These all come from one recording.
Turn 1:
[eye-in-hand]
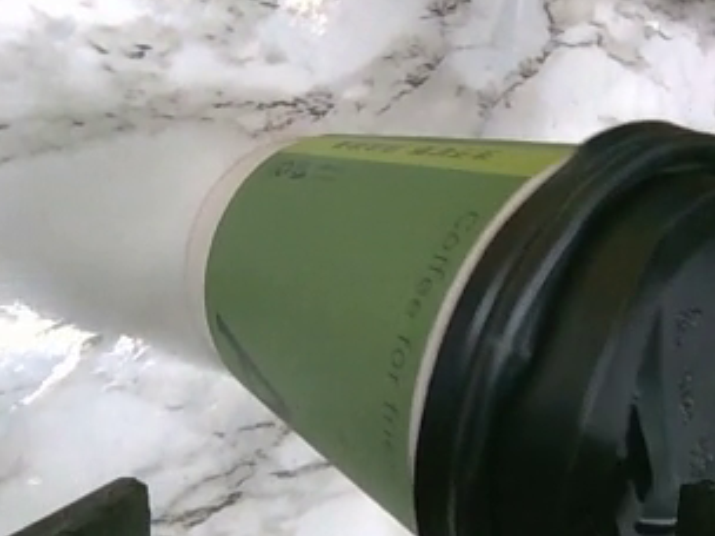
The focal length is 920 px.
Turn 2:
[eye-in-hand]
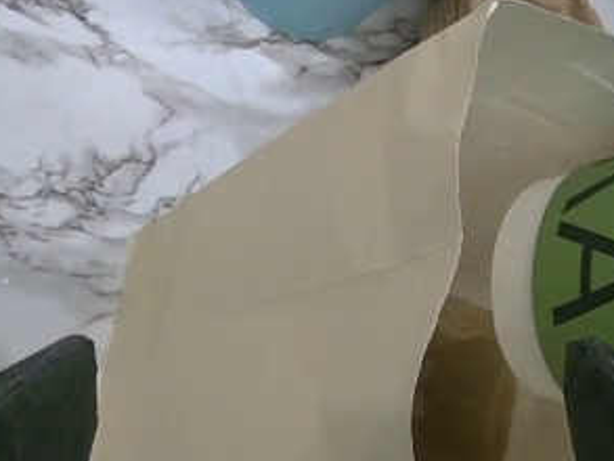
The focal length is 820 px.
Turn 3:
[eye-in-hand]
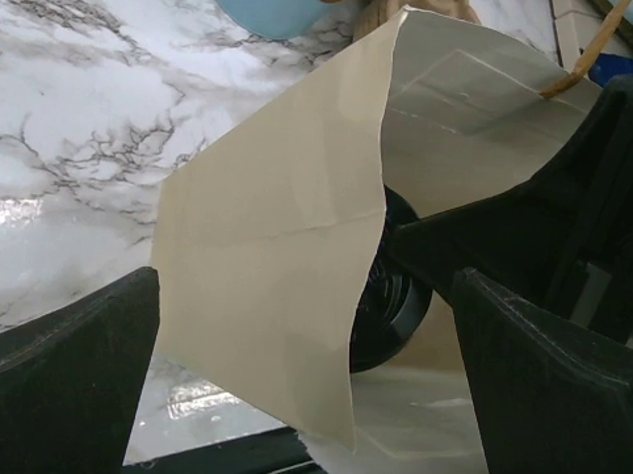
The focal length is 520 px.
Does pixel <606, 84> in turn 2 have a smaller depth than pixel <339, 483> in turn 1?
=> Yep
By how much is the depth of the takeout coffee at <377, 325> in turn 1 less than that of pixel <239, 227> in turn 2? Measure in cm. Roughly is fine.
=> 11 cm
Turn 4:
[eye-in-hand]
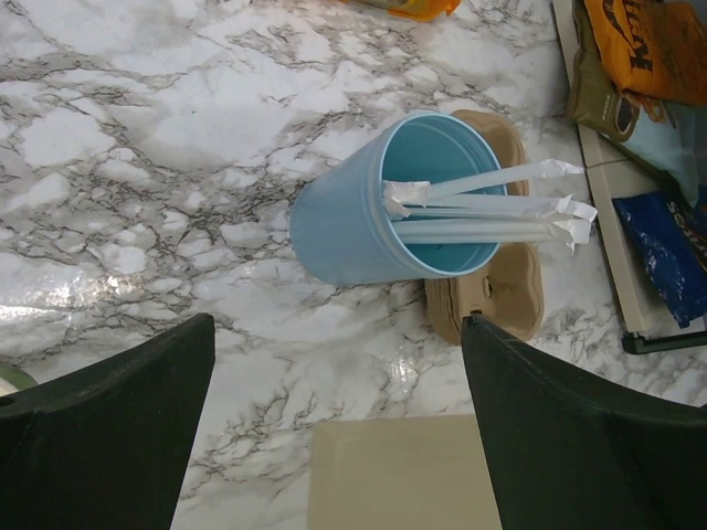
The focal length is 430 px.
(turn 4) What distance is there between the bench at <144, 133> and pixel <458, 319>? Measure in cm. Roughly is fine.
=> 30 cm
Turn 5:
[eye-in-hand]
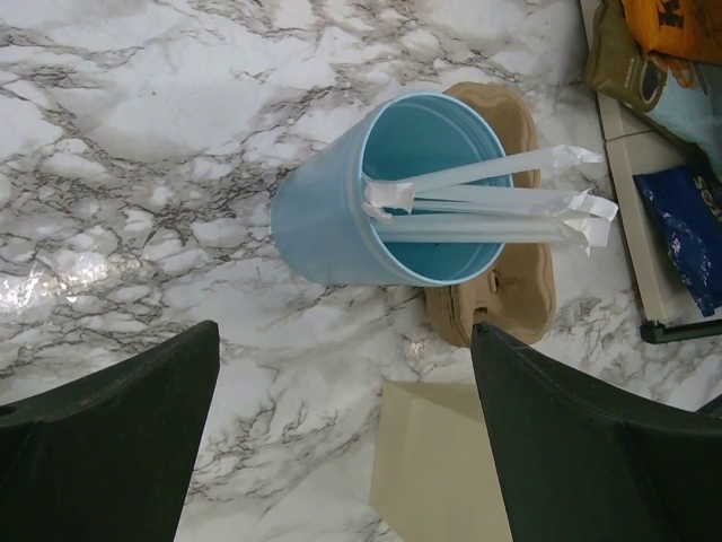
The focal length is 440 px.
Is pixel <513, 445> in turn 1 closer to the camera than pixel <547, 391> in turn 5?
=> Nope
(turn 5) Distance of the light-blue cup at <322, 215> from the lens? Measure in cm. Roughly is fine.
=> 26 cm
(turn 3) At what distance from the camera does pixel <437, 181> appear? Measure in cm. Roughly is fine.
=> 26 cm
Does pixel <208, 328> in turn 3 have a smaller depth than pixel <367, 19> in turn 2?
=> Yep
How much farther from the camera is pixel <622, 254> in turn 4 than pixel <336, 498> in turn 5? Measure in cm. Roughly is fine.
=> 19 cm
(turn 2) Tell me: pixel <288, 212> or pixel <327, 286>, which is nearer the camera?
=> Pixel <327, 286>
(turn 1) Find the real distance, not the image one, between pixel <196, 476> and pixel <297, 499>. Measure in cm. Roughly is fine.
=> 3 cm
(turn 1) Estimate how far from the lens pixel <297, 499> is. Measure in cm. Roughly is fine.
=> 25 cm
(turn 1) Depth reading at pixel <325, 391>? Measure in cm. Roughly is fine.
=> 16 cm
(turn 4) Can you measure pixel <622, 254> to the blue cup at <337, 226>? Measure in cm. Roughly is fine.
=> 45 cm
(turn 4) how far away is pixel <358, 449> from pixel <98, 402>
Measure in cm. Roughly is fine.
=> 36 cm
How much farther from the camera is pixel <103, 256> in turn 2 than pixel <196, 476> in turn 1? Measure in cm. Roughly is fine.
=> 17 cm
